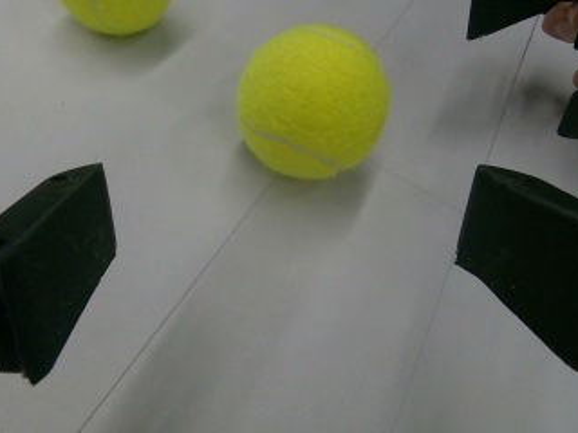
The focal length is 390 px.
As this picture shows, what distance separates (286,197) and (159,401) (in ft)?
0.34

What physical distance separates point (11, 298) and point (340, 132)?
0.12m

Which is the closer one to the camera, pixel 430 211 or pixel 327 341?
pixel 327 341

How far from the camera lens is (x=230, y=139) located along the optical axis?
0.658 ft

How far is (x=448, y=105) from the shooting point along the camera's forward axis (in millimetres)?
258

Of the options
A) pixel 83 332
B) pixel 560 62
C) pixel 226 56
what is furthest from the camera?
pixel 560 62

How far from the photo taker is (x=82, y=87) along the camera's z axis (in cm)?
19.7

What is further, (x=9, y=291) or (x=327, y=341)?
(x=327, y=341)

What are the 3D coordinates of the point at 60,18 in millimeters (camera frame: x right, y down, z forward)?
(-135, -117, 221)

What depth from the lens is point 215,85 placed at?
220 mm

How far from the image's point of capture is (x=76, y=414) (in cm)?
12.2

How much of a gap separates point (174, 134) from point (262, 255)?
0.257 feet

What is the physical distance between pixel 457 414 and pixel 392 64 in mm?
213

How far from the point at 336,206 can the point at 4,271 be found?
0.15 m

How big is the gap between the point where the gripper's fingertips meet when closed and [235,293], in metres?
0.06

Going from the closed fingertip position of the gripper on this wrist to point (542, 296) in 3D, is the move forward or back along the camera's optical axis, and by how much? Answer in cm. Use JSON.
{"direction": "back", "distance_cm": 4.3}

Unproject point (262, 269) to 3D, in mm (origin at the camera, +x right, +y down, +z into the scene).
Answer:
(-11, 23, 166)

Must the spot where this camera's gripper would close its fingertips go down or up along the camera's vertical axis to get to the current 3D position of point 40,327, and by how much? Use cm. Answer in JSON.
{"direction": "down", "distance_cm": 2.4}

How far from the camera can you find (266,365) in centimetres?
14.5

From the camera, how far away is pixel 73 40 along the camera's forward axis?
21.4cm

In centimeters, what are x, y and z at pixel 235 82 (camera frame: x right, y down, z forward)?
(-3.1, -7.8, 22.6)

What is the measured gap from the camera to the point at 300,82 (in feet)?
0.48

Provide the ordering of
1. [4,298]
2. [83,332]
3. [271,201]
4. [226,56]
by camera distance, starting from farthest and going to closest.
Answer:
[226,56] → [271,201] → [83,332] → [4,298]

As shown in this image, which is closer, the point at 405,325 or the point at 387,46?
the point at 405,325

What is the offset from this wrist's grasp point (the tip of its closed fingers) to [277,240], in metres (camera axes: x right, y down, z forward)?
(-0.003, 0.015, 0.067)

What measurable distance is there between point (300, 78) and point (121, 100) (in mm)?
105

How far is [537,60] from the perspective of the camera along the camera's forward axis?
1.018 ft
